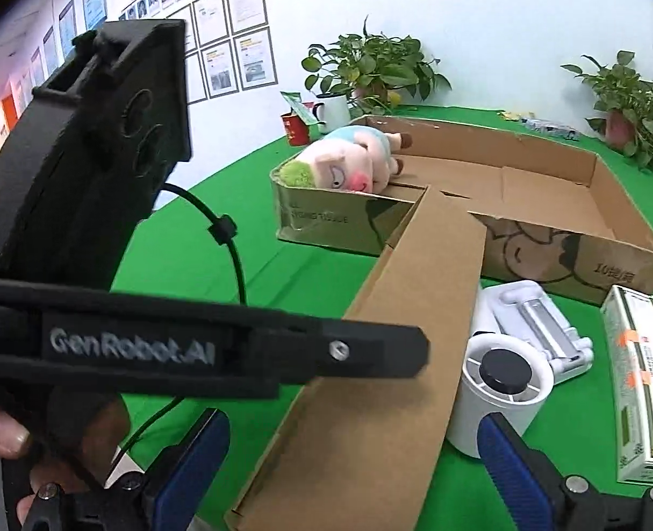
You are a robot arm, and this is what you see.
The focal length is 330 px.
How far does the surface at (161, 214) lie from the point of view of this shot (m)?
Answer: 0.580 m.
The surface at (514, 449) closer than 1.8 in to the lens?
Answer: No.
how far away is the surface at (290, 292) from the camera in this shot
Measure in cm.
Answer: 31.7 cm.
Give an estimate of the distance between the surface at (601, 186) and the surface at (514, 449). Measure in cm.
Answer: 53.1 cm.
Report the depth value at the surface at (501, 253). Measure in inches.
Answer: 10.7 in.
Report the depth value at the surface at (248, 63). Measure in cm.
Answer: 144.5 cm.
